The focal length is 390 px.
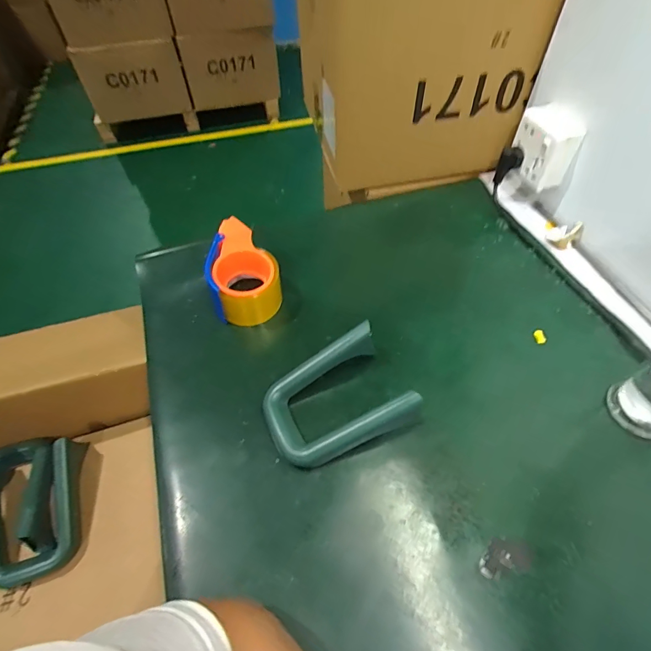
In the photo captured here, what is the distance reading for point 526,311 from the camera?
53.4 centimetres

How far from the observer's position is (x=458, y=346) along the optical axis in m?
0.516

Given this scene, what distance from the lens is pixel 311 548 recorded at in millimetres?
383

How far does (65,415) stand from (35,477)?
0.086m

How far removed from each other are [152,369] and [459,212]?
21.09 inches

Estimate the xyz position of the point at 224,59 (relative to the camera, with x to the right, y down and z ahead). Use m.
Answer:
(-0.507, -1.333, 1.945)

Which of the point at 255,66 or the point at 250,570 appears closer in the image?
the point at 250,570

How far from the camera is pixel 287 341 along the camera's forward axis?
537 millimetres

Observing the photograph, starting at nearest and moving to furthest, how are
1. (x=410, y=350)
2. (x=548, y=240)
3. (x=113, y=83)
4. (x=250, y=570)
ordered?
(x=250, y=570) < (x=410, y=350) < (x=548, y=240) < (x=113, y=83)

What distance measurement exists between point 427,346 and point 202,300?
330mm

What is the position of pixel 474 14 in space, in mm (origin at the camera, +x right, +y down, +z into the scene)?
(204, -425, 531)

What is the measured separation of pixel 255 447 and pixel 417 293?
0.303 metres

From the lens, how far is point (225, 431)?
450 mm

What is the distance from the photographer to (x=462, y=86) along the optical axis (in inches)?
23.61

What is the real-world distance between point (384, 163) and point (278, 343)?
1.221 feet

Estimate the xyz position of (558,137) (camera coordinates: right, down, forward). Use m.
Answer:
(0.326, -0.264, 0.544)

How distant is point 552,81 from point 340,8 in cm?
33.1

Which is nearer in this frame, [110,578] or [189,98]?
[110,578]

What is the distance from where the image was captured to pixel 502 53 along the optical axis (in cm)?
57.2

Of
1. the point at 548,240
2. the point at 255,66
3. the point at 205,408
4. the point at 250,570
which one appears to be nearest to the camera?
the point at 250,570

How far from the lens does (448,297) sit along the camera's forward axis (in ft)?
1.810

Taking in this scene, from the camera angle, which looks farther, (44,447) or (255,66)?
(255,66)

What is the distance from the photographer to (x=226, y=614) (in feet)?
0.992
